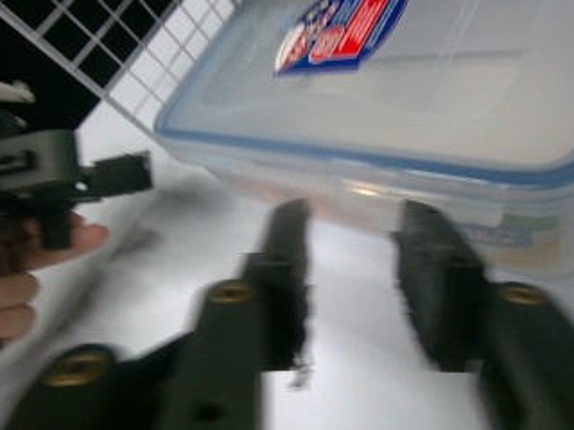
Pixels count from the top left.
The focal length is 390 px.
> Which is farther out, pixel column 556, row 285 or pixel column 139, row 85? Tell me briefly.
Pixel column 139, row 85 is the more distant one.
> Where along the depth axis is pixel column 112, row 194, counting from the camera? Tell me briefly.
Close to 9.7 in.
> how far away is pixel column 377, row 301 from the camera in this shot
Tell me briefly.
Depth: 7.0 in.
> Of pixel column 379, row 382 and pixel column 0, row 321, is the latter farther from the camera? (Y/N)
Y
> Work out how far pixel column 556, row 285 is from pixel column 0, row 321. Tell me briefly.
About 11.2 in, straight-line.
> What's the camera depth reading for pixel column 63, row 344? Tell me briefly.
Estimated at 11.2 in.
